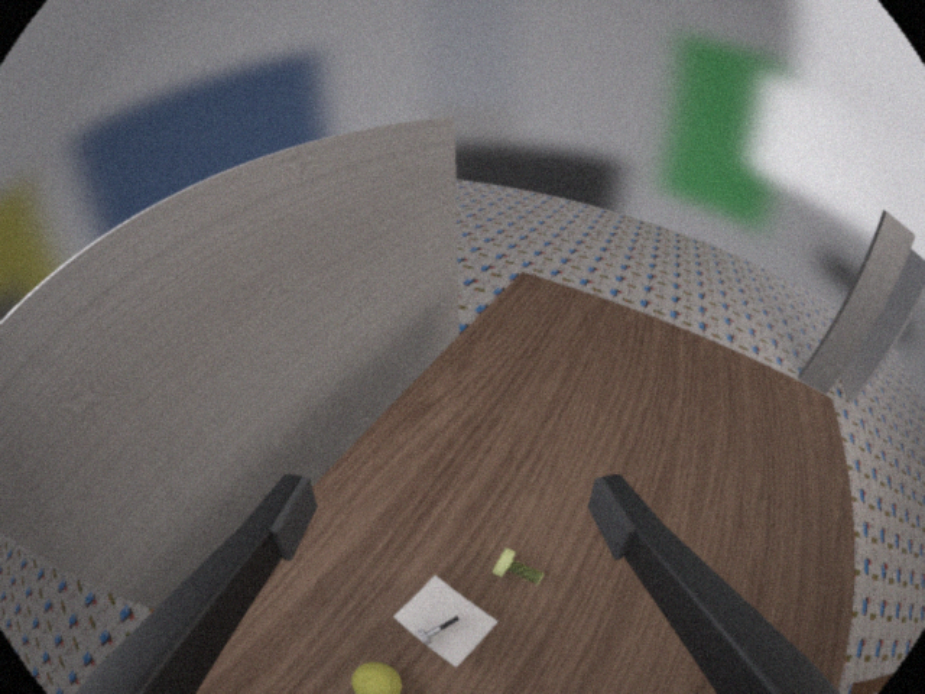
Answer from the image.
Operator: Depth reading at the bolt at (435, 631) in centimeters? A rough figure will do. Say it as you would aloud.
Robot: twenty-six centimetres
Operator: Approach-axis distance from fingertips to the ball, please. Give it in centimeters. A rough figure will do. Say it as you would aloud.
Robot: six centimetres
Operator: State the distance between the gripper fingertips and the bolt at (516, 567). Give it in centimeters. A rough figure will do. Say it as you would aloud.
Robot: thirty-seven centimetres
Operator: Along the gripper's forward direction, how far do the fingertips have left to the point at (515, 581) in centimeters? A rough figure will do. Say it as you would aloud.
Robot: twenty centimetres
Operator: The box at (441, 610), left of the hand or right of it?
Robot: left
